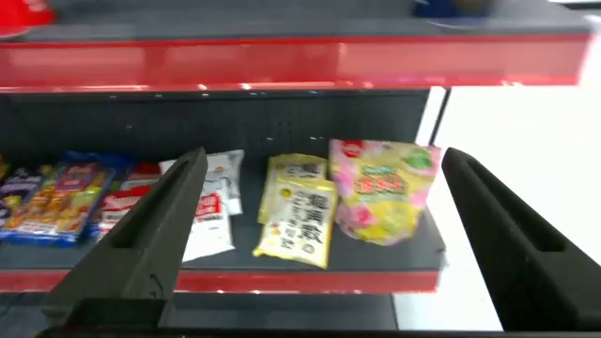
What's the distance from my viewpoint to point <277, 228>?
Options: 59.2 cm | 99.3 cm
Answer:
59.2 cm
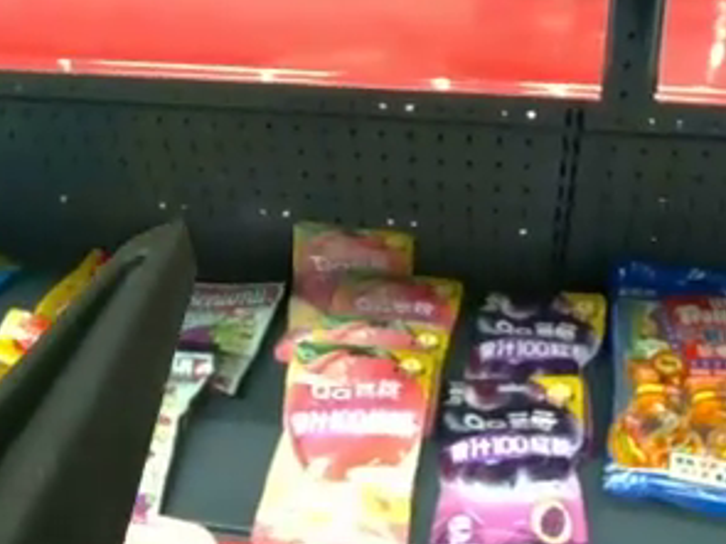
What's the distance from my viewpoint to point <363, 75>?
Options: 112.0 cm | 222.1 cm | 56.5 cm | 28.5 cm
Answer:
28.5 cm
